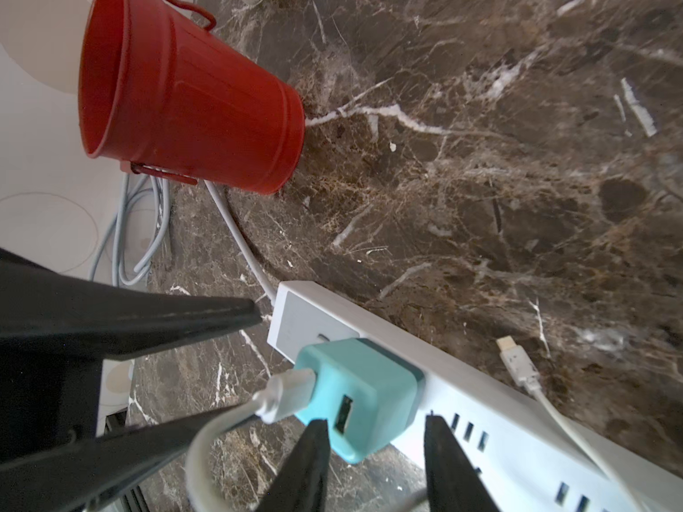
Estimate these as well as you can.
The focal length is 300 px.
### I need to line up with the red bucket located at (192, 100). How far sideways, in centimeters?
left 11.1 centimeters

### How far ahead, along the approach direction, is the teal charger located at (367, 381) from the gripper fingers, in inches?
0.7 inches

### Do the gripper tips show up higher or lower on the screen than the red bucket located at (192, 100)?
lower

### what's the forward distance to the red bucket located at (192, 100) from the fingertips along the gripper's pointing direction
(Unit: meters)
0.134 meters

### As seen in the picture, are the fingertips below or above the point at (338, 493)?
above

